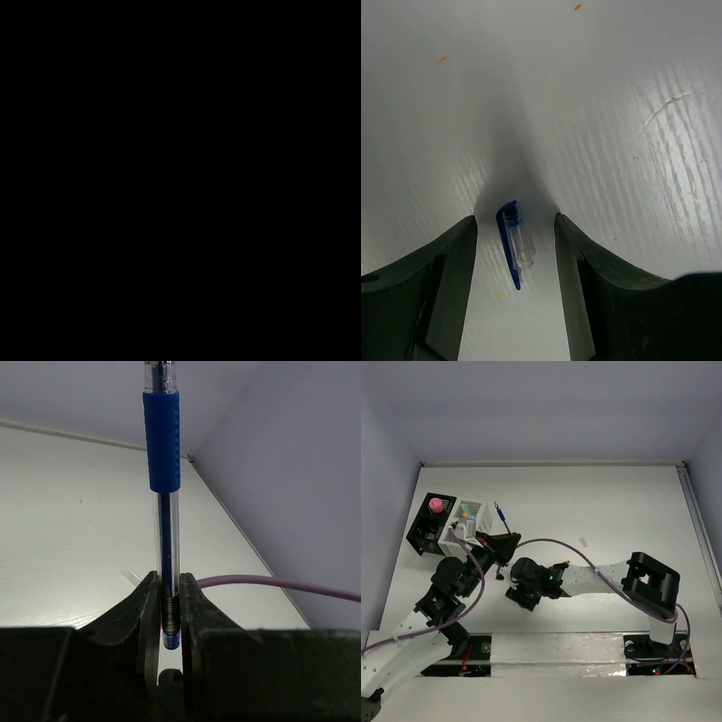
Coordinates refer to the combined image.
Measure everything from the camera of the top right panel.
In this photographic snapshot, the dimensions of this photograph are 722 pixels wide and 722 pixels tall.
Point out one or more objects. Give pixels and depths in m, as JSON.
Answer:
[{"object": "blue pen cap", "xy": [513, 243], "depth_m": 0.153}]

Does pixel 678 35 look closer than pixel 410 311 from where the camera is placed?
No

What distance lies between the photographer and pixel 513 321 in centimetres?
16.9

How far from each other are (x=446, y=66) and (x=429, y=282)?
0.097m

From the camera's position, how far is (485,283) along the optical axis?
0.535ft

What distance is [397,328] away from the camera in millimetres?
58

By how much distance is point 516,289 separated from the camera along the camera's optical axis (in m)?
0.161

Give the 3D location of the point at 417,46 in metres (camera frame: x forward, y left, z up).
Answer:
(0.131, 0.056, 0.061)

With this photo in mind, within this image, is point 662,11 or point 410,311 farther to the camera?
point 662,11

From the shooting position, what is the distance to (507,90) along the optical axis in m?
0.134

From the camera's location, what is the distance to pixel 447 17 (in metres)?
0.127

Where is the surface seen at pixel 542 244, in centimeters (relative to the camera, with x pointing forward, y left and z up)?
(15.4, 0.0, -3.3)

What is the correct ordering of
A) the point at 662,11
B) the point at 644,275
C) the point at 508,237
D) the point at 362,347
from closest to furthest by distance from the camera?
the point at 362,347 → the point at 644,275 → the point at 662,11 → the point at 508,237

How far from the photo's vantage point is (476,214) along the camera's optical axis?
0.498ft

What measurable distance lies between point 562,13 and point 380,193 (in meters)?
0.124

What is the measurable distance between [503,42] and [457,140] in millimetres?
49

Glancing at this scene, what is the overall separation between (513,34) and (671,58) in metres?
0.068

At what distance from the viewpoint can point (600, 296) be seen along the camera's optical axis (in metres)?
0.062
